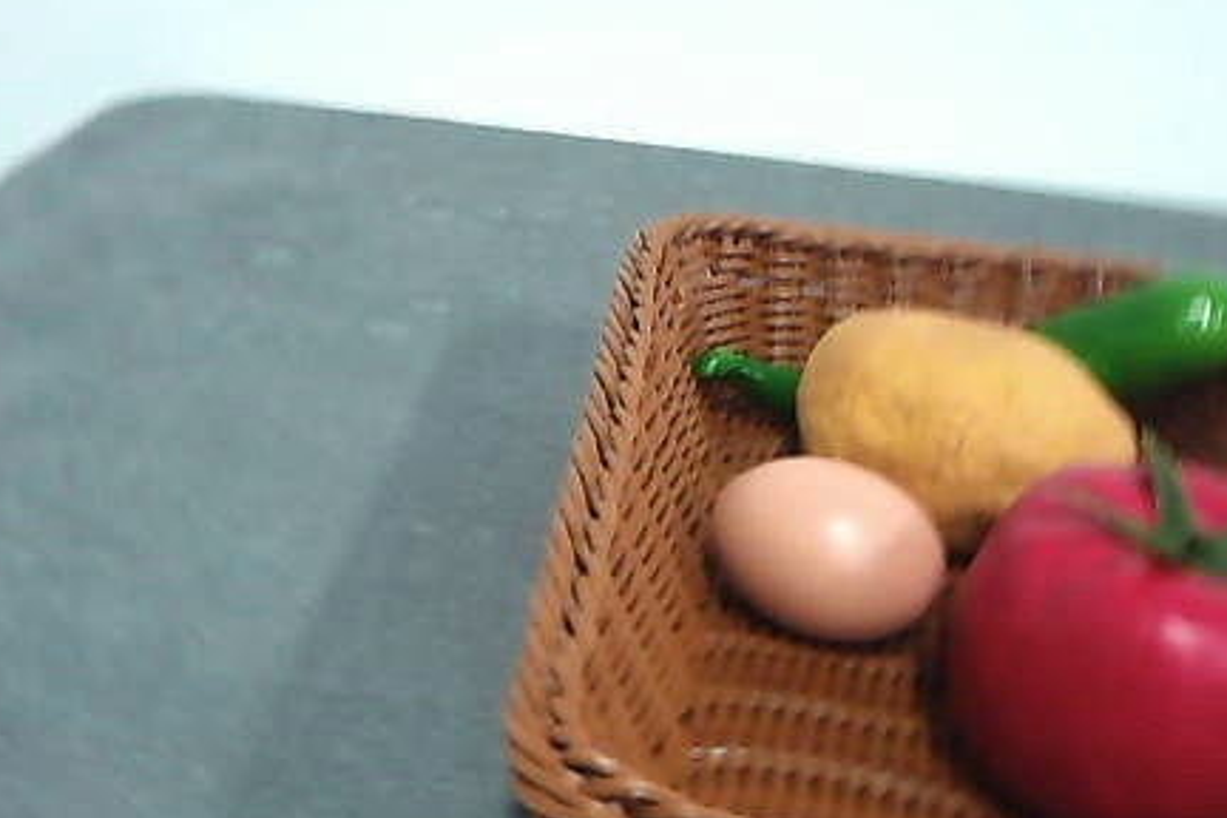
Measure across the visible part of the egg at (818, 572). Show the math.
Actual size ≈ 4.4 cm
Opposite edges: (799, 632), (855, 465)
Apparent size = √((855 - 799)² + (632 - 465)²) = 176 px
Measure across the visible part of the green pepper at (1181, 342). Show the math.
Actual size ≈ 3.2 cm
Opposite edges: (1160, 278), (1193, 378)
Apparent size = √((1193 - 1160)² + (378 - 278)²) = 105 px
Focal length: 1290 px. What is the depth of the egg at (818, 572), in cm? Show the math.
Distance from the camera = focal length · actual size / apparent size = 1290 · 4.4 / 176 = 32.3 cm
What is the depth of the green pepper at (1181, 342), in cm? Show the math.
Distance from the camera = focal length · actual size / apparent size = 1290 · 3.2 / 105 = 39.3 cm
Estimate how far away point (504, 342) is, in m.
0.480
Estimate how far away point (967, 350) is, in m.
0.345
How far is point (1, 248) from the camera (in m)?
0.499
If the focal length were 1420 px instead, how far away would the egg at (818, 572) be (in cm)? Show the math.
Distance from the camera = focal length · actual size / apparent size = 1420 · 4.4 / 176 = 35.5 cm
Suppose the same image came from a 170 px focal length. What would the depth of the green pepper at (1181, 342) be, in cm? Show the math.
Distance from the camera = focal length · actual size / apparent size = 170 · 3.2 / 105 = 5.2 cm
